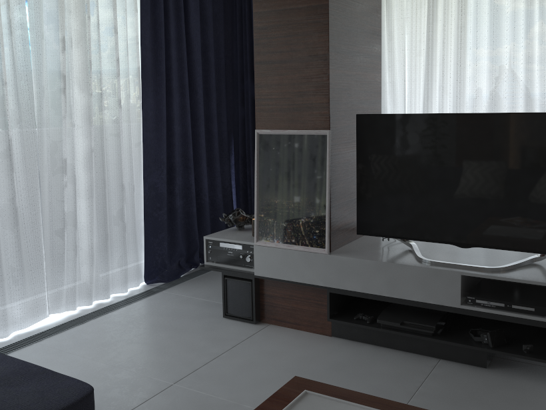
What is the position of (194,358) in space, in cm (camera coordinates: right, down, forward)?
(-43, 83, 323)

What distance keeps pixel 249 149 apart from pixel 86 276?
1.91 m

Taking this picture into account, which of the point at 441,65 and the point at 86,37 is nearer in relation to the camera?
the point at 86,37

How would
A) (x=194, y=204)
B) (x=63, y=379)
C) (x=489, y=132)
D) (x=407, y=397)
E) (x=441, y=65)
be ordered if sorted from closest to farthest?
(x=63, y=379) → (x=407, y=397) → (x=489, y=132) → (x=441, y=65) → (x=194, y=204)

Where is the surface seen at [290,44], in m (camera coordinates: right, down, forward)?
(0.10, -0.92, 3.33)

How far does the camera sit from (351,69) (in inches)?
137

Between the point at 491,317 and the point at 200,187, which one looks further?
the point at 200,187

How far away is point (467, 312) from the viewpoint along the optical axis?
2986 millimetres

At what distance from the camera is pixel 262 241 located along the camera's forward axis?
3.59 meters

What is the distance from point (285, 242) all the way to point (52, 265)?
153 centimetres

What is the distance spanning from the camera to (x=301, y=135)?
337cm

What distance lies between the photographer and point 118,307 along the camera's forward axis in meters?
4.07

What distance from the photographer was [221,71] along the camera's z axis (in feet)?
16.8

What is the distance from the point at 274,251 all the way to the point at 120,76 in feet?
5.77

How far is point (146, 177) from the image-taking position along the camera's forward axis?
444 cm

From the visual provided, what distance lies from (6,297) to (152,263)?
4.10 feet

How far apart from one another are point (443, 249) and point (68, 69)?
8.52 ft

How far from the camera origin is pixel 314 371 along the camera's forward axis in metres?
3.06

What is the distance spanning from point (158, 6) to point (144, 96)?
2.28 ft

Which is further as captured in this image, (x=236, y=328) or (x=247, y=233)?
(x=247, y=233)

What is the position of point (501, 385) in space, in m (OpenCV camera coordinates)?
(1.09, 0.86, 2.87)

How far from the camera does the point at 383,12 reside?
4544 mm

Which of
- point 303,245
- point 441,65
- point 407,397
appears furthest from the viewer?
point 441,65
